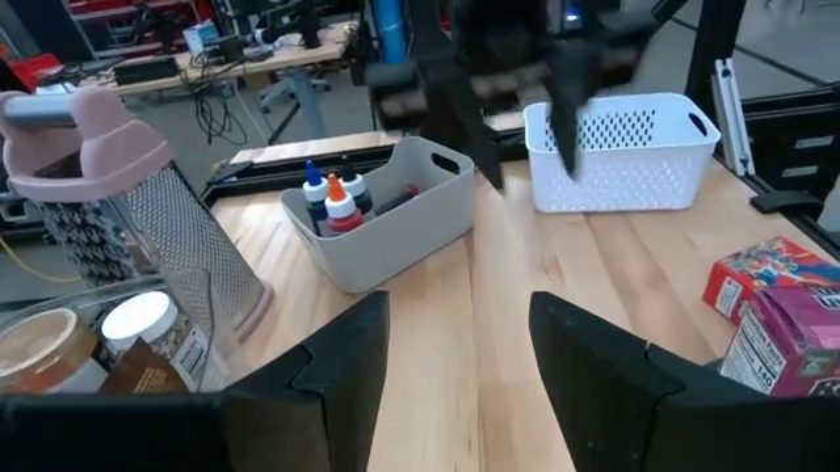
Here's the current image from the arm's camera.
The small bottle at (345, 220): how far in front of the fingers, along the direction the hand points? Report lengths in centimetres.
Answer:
Around 29.4 centimetres forward.
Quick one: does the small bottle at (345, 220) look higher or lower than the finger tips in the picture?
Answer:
In the picture, the small bottle at (345, 220) appears higher than the finger tips.
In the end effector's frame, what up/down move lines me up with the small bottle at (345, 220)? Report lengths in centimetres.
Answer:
It's 6.7 centimetres down in the gripper's frame.
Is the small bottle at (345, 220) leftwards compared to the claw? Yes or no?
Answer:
Yes.
